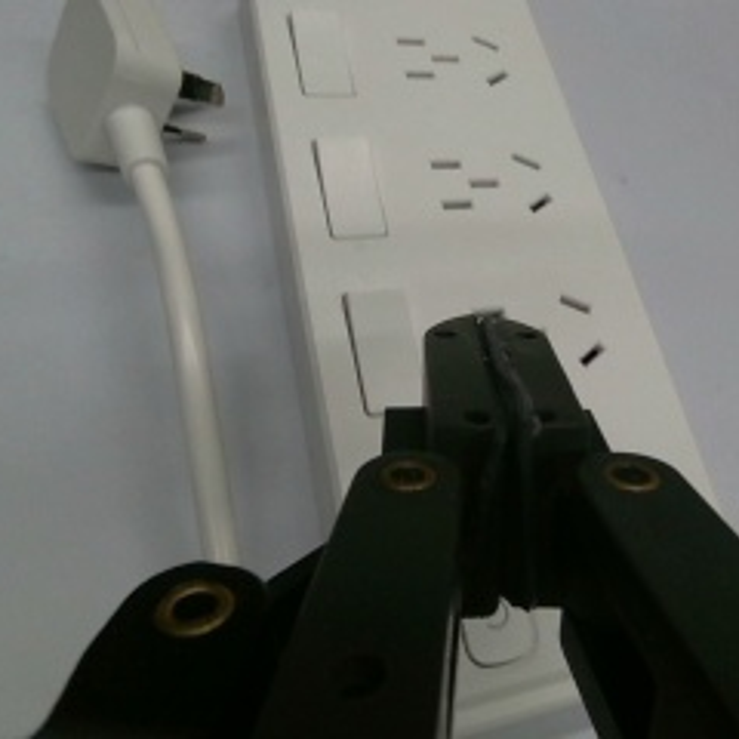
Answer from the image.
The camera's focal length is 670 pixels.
To end up at the switch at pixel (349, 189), should the plug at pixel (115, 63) be nudged left or right?
Answer:
right
In the image, to move the plug to the power strip, is the direction down or up?
Answer:
down
Which side of the image would the plug move toward on its way to the power strip, the left or the right?
Answer:
right
Image-space vertical direction needed to move the switch onto the plug: up or down?
Answer:
up
Does the switch measure wider than 3 cm?
Answer:
no
